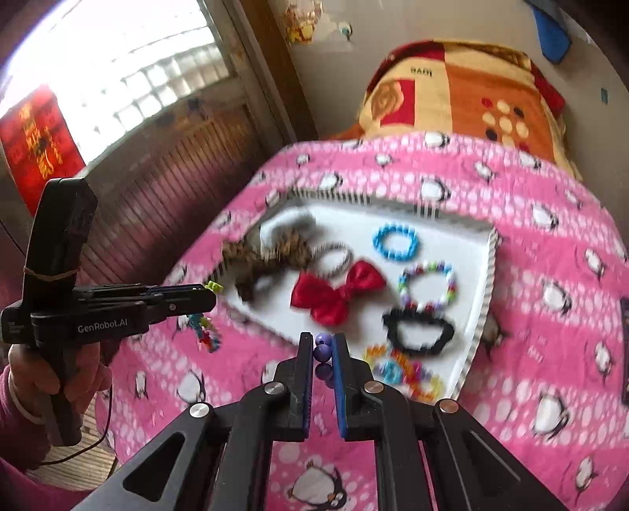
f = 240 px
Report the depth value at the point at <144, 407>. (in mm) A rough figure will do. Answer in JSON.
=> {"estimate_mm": 252}
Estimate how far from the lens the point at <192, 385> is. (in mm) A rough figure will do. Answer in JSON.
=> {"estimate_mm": 260}
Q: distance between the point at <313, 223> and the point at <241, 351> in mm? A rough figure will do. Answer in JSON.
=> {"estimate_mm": 206}
